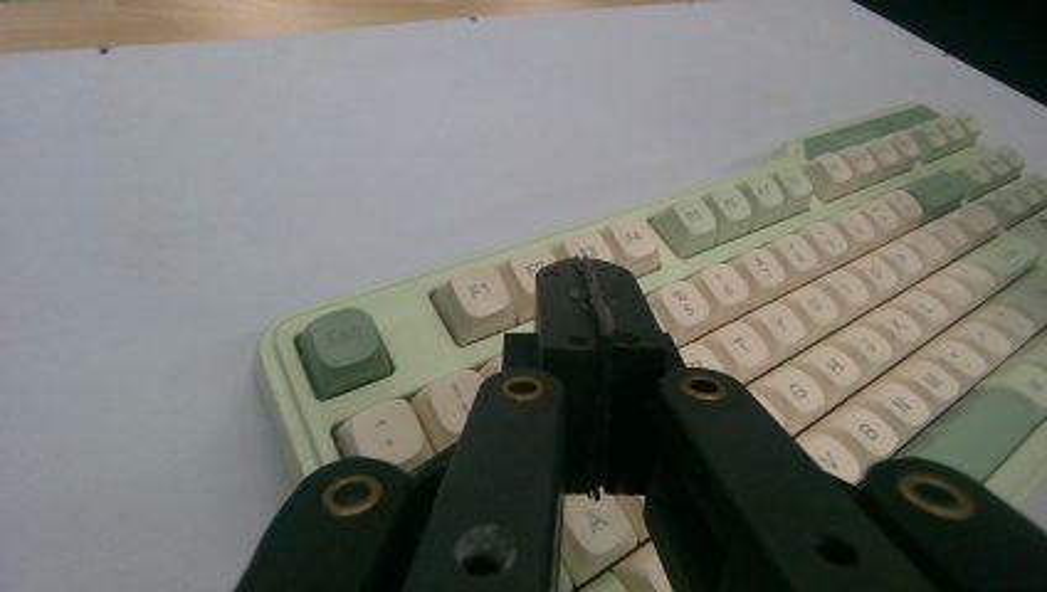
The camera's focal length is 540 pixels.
Not the length, the width: how wide is the Esc key? Round it. Answer: 2 cm
